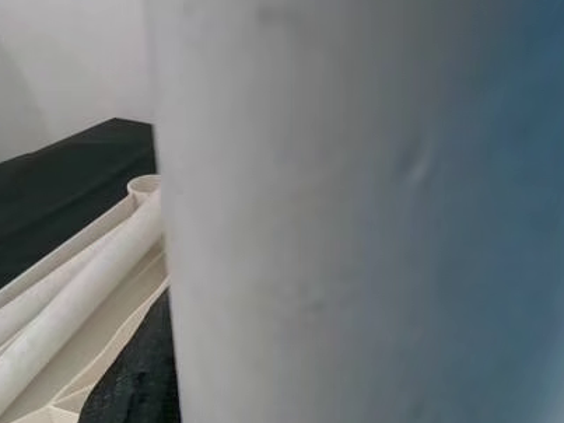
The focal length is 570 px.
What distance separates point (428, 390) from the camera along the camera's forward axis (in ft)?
0.183

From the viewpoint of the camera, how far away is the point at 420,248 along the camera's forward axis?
0.169 ft

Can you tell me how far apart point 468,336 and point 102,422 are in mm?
41

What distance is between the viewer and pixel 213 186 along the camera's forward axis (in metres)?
0.056

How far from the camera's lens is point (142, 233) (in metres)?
0.522

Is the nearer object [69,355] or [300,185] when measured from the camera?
[300,185]

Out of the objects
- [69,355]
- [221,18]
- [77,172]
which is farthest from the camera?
[77,172]

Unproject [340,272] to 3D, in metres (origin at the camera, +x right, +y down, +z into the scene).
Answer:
(0.005, 0.006, 0.053)

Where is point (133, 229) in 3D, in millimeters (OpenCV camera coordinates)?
(-137, 16, 528)

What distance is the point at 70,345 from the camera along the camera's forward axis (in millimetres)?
437

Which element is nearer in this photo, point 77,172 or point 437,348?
point 437,348

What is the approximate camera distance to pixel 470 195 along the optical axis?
50 millimetres

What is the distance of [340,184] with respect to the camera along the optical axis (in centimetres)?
5.0

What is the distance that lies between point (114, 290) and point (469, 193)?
1.567 feet

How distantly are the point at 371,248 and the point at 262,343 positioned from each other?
1.5cm

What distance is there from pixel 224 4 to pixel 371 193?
2.1 cm

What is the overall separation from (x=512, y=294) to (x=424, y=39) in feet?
0.082

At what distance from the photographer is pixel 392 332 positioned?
0.054 m

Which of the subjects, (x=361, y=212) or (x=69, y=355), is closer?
(x=361, y=212)

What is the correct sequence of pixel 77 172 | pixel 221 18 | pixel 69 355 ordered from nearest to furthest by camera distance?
pixel 221 18, pixel 69 355, pixel 77 172

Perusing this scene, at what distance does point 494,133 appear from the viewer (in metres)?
0.048

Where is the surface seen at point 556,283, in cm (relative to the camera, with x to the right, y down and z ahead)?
(2.6, 0.7, 5.4)
